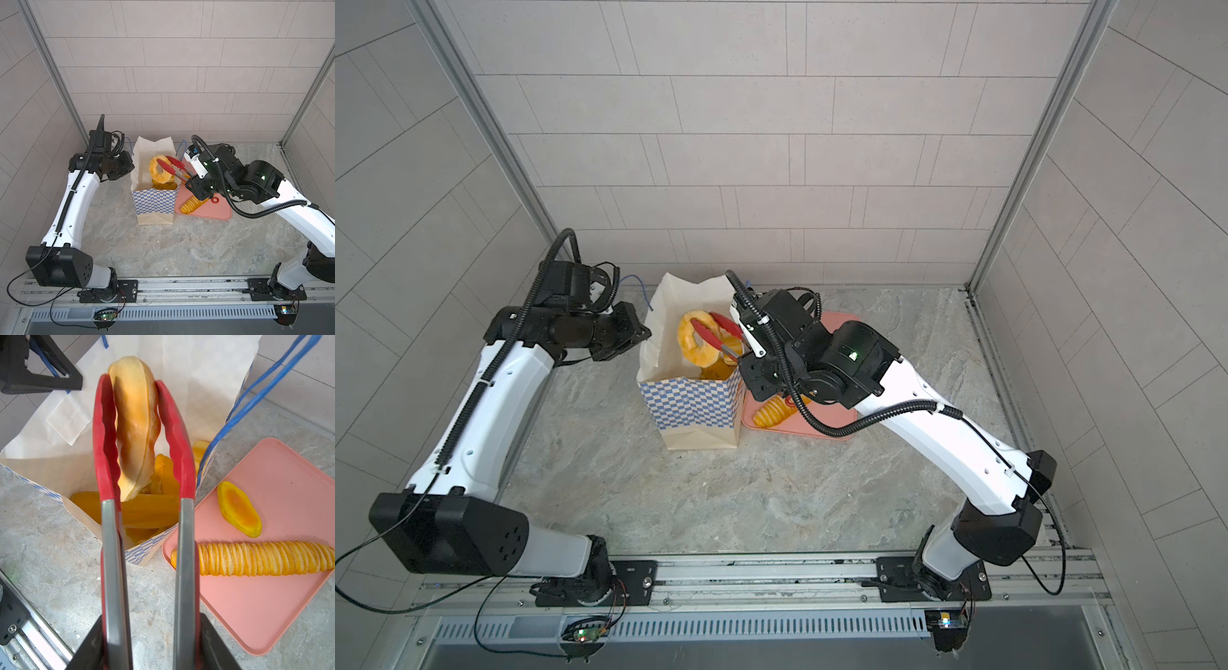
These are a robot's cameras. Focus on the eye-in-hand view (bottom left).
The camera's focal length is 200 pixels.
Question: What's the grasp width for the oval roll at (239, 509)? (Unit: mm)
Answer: Probably around 62 millimetres.

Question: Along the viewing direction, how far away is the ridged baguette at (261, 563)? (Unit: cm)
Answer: Close to 38.0 centimetres.

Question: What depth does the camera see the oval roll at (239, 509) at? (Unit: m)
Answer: That's 0.403 metres.

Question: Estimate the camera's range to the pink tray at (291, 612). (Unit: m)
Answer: It's about 0.379 metres away.

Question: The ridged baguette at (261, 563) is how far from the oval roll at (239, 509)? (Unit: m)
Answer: Estimated: 0.103 metres.

